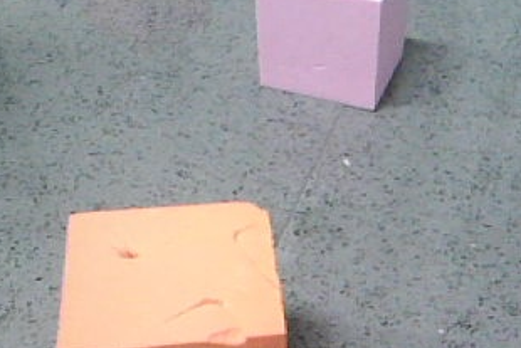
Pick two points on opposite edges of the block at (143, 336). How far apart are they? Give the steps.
True size ≈ 6.2 cm
Edges: (58, 343), (284, 326)
Size in pixels = sqrt((284 - 58)^2 + (343 - 326)^2) = 227 px
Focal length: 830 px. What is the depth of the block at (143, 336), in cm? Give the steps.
Distance from the camera = focal length * true size / size in pixels = 830 * 6.2 / 227 = 22.7 cm
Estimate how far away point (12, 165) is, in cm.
37.4
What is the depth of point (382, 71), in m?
0.420
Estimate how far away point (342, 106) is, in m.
0.424
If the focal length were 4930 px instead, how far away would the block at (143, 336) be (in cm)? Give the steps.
Distance from the camera = focal length * true size / size in pixels = 4930 * 6.2 / 227 = 134.7 cm
